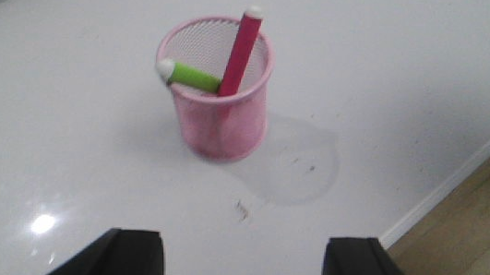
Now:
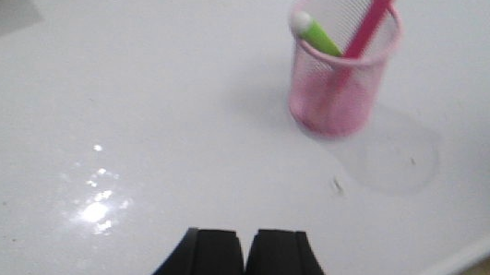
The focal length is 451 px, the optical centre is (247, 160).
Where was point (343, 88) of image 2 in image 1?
[226, 117]
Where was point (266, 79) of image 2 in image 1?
[157, 108]
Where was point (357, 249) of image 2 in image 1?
[271, 271]
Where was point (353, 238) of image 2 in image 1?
[266, 261]
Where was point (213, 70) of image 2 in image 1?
[100, 108]
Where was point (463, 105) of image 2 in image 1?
[353, 99]
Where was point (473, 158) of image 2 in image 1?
[368, 152]
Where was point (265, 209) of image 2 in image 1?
[175, 250]
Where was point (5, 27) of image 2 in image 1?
out of view
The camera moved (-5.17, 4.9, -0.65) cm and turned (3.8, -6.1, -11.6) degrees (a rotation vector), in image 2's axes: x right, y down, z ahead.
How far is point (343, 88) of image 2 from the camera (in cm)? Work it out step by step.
Same point in image 1: (226, 117)
Lens distortion: small
Without the rotation = (226, 117) rotated by (-3.8, 6.1, 11.6) degrees = (280, 148)
Shift in x = 280 - 343 = -63 px
Pixels from centre = 280 - 247 = 33 px
Depth = (focal length · move right - pixels from centre · move ahead) / shift = (451 · (-5.17) - 33 · (-0.65)) / (-63) = (-2331.67 - (-21.45)) / (-63) = -2310.22 / (-63) = 36.7 cm
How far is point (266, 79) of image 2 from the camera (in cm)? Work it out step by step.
Same point in image 1: (157, 108)
Lens distortion: small
Without the rotation = (157, 108) rotated by (-3.8, 6.1, 11.6) degrees = (215, 127)
Shift in x = 215 - 266 = -51 px
Pixels from centre = 215 - 247 = -32 px
Depth = (focal length · move right - pixels from centre · move ahead) / shift = (451 · (-5.17) - (-32) · (-0.65)) / (-51) = (-2331.67 - 20.8) / (-51) = -2352.47 / (-51) = 46.1 cm
